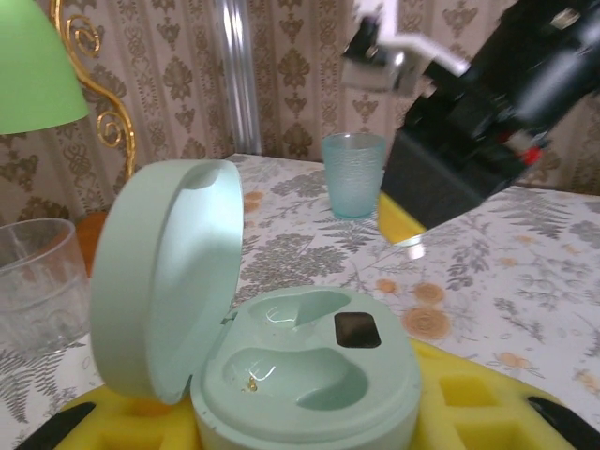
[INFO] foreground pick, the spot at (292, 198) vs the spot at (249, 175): The spot at (292, 198).
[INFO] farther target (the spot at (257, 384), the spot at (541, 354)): The spot at (541, 354).
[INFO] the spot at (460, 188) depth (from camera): 18.6 centimetres.
